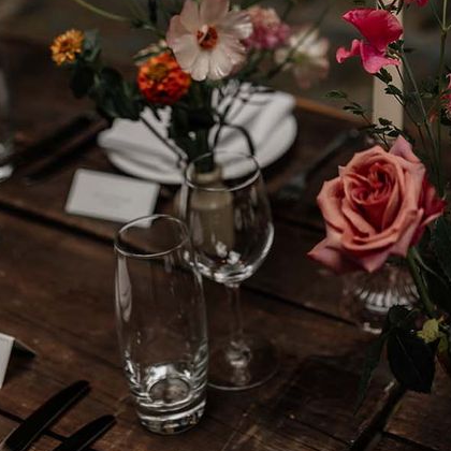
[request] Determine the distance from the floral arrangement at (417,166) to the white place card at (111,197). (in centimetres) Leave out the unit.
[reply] 59
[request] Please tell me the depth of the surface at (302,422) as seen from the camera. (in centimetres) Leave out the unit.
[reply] 134
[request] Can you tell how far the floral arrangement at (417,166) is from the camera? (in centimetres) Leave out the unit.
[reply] 110
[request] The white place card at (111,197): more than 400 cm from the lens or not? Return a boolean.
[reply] false
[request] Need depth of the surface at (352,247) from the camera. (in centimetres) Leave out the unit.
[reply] 108
